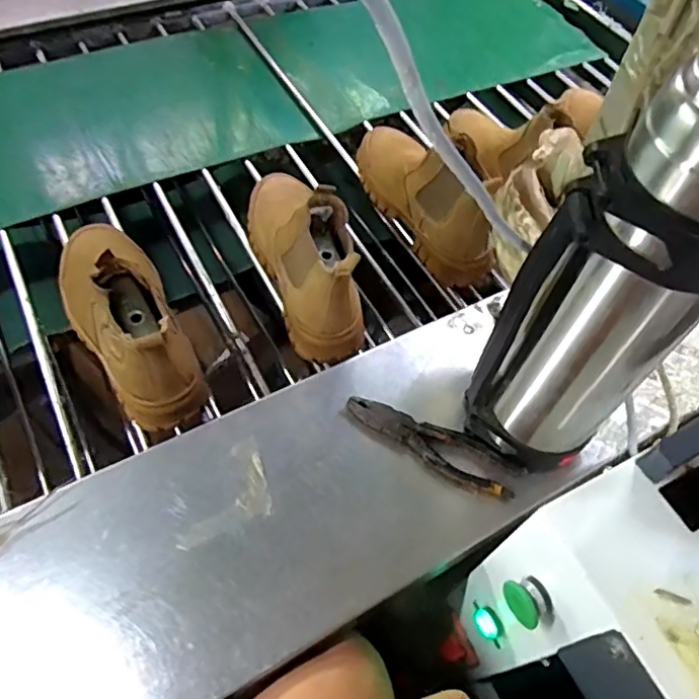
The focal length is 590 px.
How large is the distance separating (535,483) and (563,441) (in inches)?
2.35

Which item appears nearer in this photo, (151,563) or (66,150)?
(151,563)

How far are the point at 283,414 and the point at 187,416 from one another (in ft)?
0.357

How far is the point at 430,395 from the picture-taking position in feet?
2.206

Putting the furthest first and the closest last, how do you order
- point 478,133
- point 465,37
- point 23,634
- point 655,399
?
1. point 465,37
2. point 478,133
3. point 655,399
4. point 23,634

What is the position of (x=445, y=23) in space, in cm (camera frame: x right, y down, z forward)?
(21.5, -73.0, 132.8)

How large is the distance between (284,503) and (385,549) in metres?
0.108

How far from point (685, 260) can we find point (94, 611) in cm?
53.1

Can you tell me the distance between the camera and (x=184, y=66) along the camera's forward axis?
42.36 inches

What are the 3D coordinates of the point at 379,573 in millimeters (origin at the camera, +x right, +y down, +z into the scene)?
(27, 206, 545)

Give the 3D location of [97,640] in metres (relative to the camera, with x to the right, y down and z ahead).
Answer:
(-0.211, 0.244, 0.496)

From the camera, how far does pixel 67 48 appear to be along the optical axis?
1.096 metres

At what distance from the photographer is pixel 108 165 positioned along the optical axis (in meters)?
0.883

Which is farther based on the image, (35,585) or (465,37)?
(465,37)

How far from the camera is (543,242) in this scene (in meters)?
0.435

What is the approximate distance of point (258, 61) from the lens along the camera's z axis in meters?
1.129

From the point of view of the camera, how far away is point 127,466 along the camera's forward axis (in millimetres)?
598

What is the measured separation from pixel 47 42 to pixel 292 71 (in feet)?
1.620

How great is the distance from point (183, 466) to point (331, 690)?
0.809ft

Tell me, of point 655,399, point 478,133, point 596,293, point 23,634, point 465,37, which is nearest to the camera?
point 596,293

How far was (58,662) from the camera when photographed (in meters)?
0.486

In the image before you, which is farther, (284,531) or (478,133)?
(478,133)

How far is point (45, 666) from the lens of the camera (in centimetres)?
48.4
